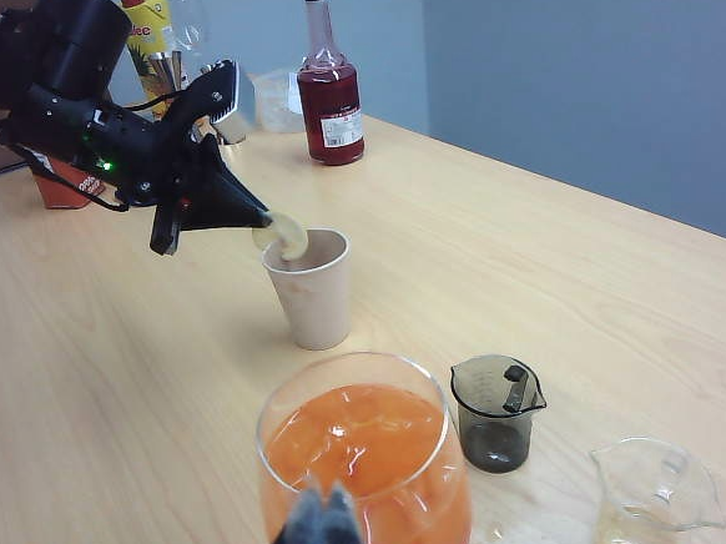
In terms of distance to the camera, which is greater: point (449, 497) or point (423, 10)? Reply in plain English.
I'd go with point (423, 10).

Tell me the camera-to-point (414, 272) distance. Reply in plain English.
That's 24.2 inches.

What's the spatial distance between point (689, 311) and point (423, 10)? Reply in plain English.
81.0 inches or so.

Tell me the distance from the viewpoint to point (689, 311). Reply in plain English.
Somewhere near 20.1 inches.

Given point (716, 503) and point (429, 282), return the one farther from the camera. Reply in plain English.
It would be point (429, 282).

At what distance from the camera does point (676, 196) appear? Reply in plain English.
Close to 64.1 inches.

